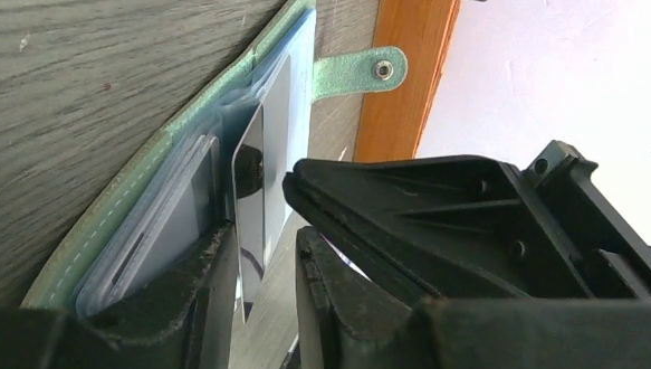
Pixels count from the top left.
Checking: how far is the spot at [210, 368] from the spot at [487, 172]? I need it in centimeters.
13.7 centimeters.
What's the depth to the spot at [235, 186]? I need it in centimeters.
13.3 centimeters.
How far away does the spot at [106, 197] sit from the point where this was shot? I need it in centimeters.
9.4 centimeters.
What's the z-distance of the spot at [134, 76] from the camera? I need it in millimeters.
96 millimeters.
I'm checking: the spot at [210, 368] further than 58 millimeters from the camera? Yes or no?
Yes.
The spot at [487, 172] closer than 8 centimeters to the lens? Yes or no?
No.
